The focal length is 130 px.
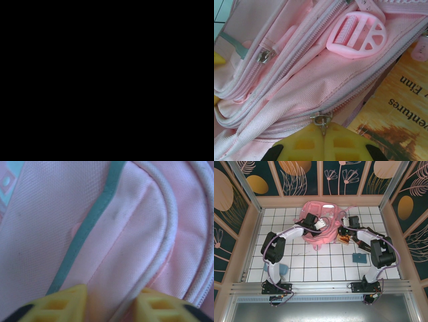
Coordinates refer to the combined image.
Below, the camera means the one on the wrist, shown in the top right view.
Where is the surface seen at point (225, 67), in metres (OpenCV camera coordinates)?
(-0.117, -0.018, 0.161)

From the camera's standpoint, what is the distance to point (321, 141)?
0.217ft

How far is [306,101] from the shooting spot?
0.093 meters

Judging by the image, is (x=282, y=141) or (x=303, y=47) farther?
(x=303, y=47)

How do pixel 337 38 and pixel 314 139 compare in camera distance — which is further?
pixel 337 38

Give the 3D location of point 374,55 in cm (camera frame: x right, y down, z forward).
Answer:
(3.8, -1.9, 9.4)

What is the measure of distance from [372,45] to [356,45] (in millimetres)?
11

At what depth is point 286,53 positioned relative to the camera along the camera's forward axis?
10.8 centimetres

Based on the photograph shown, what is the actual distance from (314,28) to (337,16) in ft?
0.068

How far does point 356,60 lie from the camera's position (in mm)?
97

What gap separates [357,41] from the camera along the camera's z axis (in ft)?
0.319

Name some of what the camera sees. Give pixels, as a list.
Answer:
- student bag (297, 84)
- orange-brown cover (401, 110)

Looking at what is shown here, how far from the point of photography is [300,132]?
0.076 meters

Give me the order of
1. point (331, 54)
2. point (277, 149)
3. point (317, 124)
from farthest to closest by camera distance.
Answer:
1. point (331, 54)
2. point (317, 124)
3. point (277, 149)

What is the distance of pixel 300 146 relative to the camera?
0.231ft

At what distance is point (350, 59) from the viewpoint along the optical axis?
0.323 feet

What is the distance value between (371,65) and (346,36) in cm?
2.9
